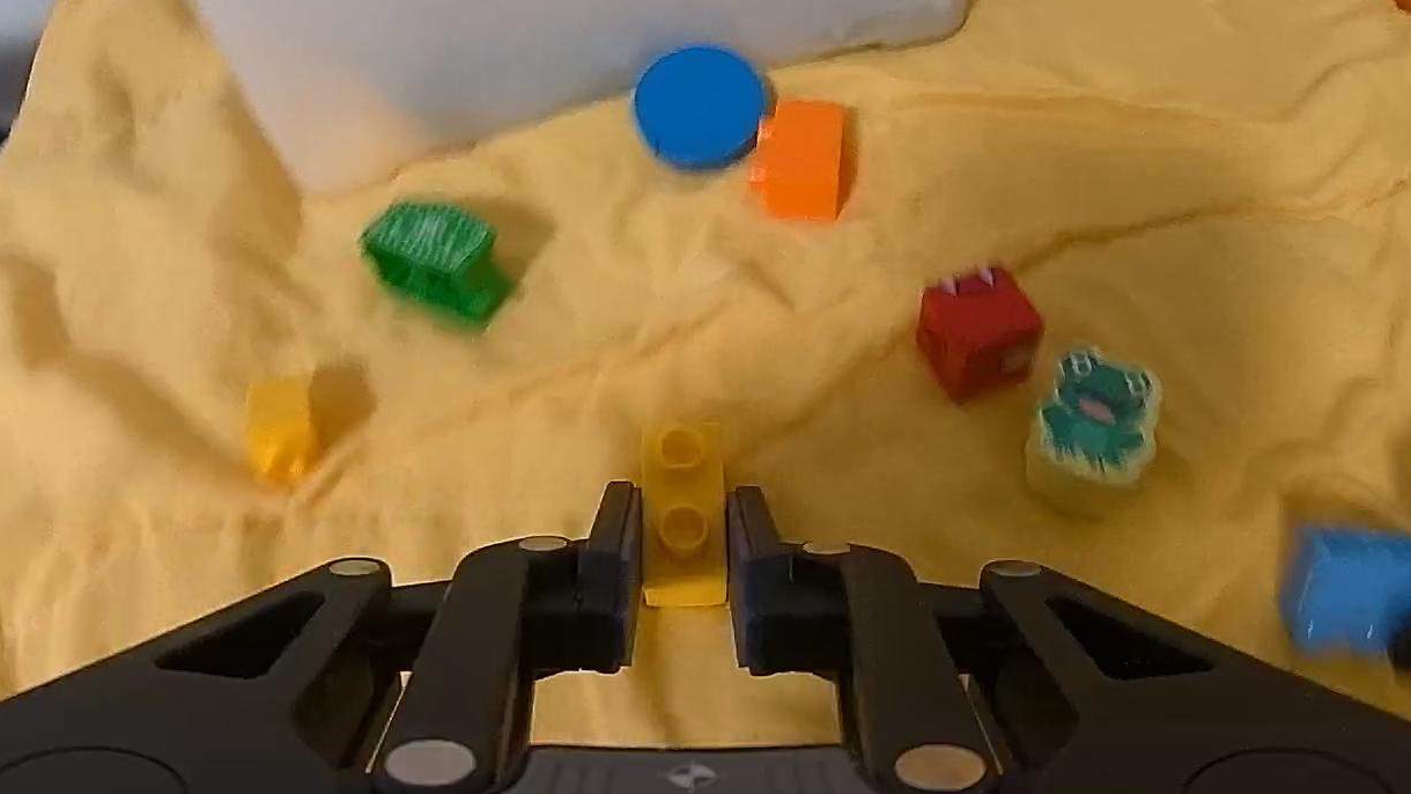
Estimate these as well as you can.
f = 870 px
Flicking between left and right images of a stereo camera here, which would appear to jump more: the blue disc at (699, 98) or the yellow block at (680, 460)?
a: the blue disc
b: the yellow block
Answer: b
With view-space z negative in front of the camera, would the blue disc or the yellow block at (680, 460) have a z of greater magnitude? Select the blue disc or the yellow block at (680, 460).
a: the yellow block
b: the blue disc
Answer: b
